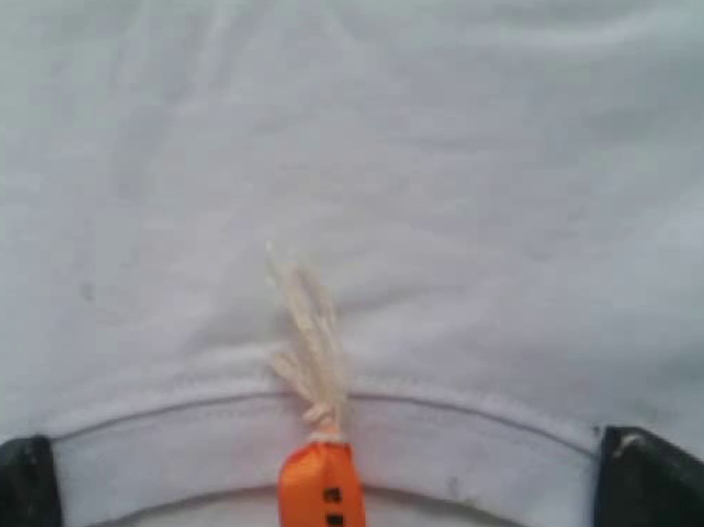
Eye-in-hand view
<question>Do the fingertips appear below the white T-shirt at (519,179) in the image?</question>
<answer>yes</answer>
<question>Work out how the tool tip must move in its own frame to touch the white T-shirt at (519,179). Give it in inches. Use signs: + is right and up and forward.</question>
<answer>(1.3, 2.0, 0.6)</answer>
